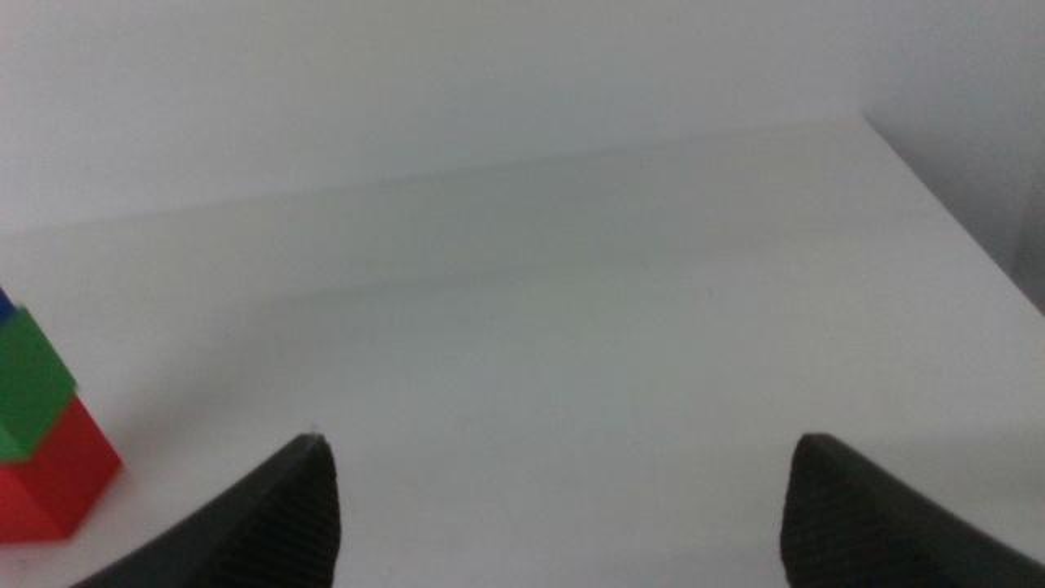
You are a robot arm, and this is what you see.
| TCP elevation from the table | 6.2 inches |
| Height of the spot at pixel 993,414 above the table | 0.0 inches |
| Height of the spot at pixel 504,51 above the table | 3.5 inches |
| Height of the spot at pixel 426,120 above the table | 1.6 inches |
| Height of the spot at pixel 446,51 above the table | 3.7 inches |
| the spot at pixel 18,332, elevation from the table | 3.4 inches |
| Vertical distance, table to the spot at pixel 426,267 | 0.0 inches |
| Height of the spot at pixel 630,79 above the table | 2.1 inches |
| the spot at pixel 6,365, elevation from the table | 3.2 inches |
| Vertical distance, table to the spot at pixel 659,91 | 1.6 inches |
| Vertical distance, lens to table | 9.8 inches |
